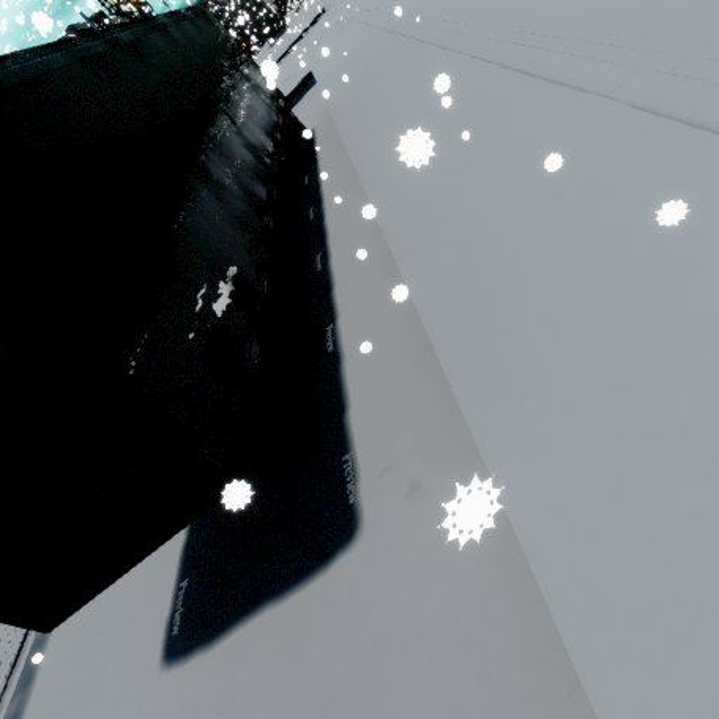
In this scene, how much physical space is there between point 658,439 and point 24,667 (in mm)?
8199

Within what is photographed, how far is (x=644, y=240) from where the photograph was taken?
3.25 m

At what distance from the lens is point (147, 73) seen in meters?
7.57

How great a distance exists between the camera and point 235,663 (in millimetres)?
4328

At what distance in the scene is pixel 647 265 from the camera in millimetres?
3101

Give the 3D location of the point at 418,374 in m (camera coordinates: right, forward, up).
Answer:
(0.60, 4.97, -0.17)

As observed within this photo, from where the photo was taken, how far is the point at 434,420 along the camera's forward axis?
440 cm

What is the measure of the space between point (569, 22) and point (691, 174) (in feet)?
16.5

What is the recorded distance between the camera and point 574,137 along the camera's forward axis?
464 centimetres

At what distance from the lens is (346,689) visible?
3354mm

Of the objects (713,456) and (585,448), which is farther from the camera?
(585,448)

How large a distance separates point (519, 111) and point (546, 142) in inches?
43.3

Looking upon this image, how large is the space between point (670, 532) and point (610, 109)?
394cm

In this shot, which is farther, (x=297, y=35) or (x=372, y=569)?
(x=297, y=35)

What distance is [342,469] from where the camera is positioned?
4.92 m

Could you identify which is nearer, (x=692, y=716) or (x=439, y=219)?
(x=692, y=716)

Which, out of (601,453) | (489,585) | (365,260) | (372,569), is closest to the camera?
(601,453)

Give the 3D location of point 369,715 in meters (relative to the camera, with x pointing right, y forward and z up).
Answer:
(0.07, 3.11, -2.32)

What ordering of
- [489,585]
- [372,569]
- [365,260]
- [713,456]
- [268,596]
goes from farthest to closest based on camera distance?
[365,260] → [268,596] → [372,569] → [489,585] → [713,456]

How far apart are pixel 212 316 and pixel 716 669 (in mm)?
4306

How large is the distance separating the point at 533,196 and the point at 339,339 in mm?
3038

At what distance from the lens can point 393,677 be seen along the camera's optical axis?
10.4 ft

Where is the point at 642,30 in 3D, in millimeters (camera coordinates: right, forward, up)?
(3098, 5501, 3550)
